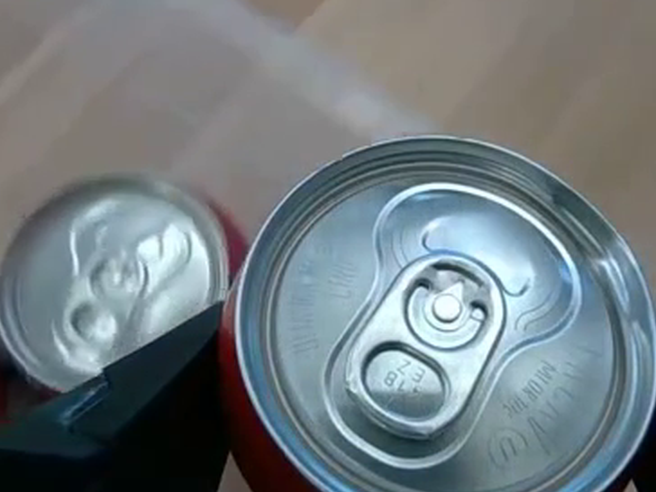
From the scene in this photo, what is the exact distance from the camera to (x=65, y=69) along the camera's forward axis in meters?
0.295

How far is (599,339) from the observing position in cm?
8.1

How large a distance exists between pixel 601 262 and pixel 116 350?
0.363 feet

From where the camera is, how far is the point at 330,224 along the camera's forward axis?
8.6cm

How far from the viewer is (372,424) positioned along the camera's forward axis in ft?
0.248

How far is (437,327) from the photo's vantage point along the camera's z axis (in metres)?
0.080

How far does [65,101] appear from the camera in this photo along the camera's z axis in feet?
0.952

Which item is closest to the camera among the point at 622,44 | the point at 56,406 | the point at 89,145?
the point at 56,406

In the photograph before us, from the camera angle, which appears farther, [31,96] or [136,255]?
[31,96]

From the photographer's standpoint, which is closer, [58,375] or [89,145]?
[58,375]

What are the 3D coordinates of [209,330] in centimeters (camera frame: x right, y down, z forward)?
(-1.9, 1.3, 9.3)

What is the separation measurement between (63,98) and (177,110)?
2.20 inches

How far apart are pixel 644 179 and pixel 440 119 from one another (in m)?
0.113

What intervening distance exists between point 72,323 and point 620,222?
26.1cm

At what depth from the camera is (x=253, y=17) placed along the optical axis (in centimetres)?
31.2

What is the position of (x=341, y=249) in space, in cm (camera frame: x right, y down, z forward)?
(0.2, 0.0, 8.5)

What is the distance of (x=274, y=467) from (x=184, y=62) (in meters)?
0.266

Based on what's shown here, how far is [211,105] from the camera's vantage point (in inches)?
11.63

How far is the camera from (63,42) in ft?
0.983

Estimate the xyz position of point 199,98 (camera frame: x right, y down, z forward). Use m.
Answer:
(-0.065, -0.075, 0.296)

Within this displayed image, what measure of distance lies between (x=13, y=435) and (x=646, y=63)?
1.180 feet

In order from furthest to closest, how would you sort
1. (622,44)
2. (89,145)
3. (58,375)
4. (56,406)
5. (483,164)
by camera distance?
(622,44) → (89,145) → (58,375) → (483,164) → (56,406)
